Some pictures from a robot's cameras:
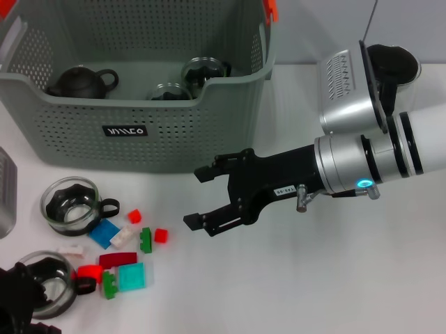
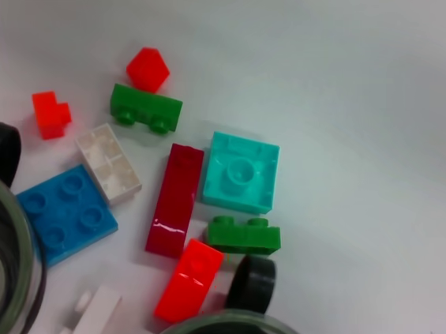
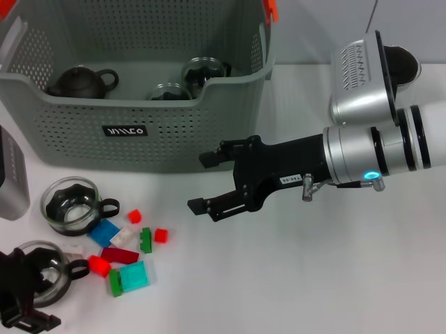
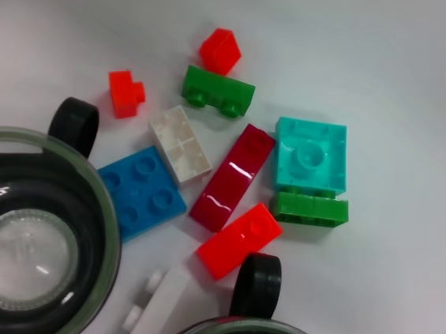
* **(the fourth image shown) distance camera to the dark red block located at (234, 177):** 206 mm
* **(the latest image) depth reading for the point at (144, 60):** 225 mm
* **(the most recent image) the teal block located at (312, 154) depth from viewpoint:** 216 mm
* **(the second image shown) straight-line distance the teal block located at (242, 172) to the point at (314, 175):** 40 mm
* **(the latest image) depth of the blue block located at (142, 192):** 196 mm
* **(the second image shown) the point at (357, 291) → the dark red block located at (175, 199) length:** 93 mm
